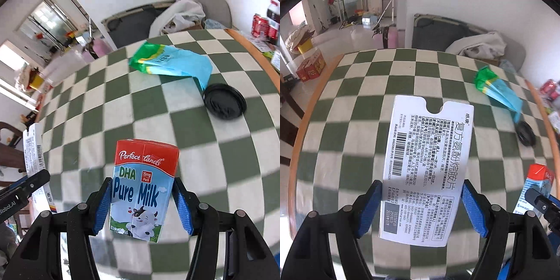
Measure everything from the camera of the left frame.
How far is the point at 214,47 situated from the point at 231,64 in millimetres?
79

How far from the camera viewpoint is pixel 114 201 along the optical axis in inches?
4.05

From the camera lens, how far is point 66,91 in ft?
1.30

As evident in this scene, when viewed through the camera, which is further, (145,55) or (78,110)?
(78,110)

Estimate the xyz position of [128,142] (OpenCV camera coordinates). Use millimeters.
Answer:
(-9, 2, 109)

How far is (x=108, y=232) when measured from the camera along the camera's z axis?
201mm

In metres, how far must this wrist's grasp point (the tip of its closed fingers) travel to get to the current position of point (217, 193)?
0.13

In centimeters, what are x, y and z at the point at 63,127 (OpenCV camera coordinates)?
(-22.2, -3.8, 33.6)

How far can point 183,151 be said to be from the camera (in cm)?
20.5

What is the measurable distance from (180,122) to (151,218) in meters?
0.17

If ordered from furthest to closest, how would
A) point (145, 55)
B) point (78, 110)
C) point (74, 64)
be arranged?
point (74, 64) → point (78, 110) → point (145, 55)

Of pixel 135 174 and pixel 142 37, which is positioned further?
pixel 142 37

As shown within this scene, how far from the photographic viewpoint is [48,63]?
2944 mm

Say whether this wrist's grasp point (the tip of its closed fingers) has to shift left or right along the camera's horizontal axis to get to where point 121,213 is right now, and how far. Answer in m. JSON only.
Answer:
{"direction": "left", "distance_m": 0.019}

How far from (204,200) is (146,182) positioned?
0.432 ft

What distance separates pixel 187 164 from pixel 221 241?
0.15 meters

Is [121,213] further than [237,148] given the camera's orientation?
No

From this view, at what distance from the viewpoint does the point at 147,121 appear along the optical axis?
0.24 meters

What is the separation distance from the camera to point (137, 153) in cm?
10.5

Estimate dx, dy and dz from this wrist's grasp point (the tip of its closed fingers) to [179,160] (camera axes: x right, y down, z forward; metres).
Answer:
(0.060, -0.011, 0.076)

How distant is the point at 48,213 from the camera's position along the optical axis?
2.33 inches

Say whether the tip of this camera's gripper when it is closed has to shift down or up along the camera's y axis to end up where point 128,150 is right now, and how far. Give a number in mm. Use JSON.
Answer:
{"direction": "up", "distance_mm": 34}

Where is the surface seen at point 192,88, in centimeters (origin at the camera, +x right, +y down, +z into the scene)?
(10.2, -10.2, 23.3)

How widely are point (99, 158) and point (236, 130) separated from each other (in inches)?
10.34

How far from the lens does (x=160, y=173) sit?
0.10 m

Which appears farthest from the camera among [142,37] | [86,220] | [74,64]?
[74,64]

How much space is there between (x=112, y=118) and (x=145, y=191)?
0.680 feet
